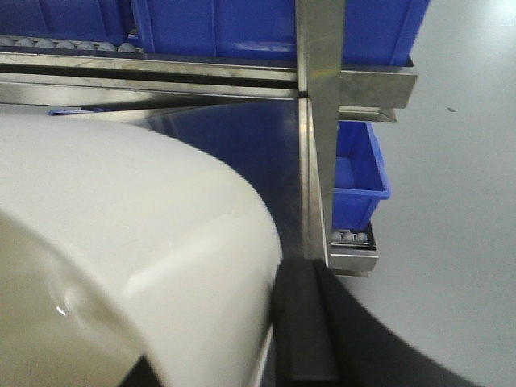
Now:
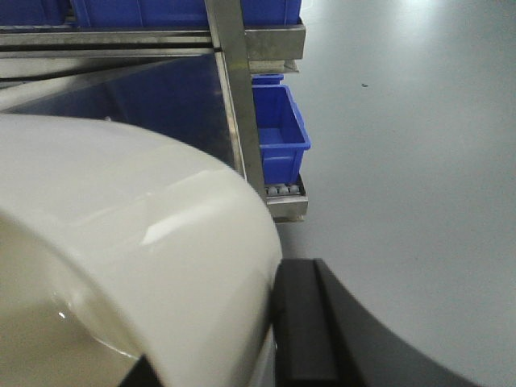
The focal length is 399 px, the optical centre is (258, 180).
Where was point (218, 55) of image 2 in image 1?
[302, 102]
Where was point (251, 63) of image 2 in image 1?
[340, 108]
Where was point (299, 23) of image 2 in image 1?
[409, 65]
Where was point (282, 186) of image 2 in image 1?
[347, 232]
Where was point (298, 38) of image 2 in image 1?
[405, 84]
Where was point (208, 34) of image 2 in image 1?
[293, 71]
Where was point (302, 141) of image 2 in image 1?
[381, 189]
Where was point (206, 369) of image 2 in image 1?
moved
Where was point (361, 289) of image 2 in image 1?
hidden
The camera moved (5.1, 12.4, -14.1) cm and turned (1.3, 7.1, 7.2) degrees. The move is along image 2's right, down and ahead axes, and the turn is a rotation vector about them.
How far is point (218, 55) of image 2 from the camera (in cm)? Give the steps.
Match in image 1: (302, 102)
Lens distortion: small
Without the rotation = (302, 102) rotated by (-1.3, -7.1, -7.2) degrees = (243, 110)
Shift in y = 110 - 55 = 55 px
Pixels from centre = 110 - 180 = -70 px
Depth = (focal length * move down - pixels from centre * move ahead) / shift = (399 * 12.4 - (-70) * (-14.1)) / 55 = (4947.6 - 987) / 55 = 3960.6 / 55 = 72.0 cm
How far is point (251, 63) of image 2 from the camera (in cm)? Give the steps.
Match in image 1: (340, 108)
Lens distortion: small
Without the rotation = (340, 108) rotated by (-1.3, -7.1, -7.2) degrees = (281, 112)
Shift in y = 112 - 63 = 49 px
Pixels from centre = 112 - 180 = -68 px
Depth = (focal length * move down - pixels from centre * move ahead) / shift = (399 * 12.4 - (-68) * (-14.1)) / 49 = (4947.6 - 958.8) / 49 = 3988.8 / 49 = 81.4 cm
